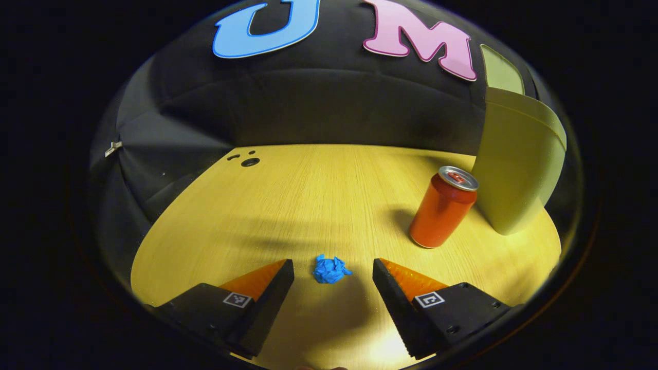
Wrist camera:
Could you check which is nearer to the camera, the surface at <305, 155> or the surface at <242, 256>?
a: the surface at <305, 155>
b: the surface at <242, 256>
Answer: b
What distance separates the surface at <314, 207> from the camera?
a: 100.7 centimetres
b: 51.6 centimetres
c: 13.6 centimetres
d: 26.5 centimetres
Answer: d
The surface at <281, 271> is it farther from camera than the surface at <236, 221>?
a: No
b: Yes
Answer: a
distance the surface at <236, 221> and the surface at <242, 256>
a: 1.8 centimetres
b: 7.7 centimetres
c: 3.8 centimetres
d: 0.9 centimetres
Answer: b
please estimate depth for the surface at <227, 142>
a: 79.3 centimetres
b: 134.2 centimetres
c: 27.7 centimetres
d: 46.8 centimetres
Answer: d
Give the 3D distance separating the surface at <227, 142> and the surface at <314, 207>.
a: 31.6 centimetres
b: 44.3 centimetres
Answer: b
